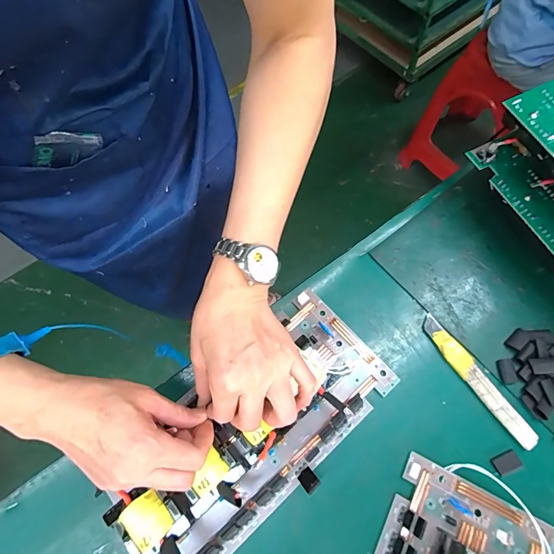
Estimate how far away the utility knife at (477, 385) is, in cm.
37.5
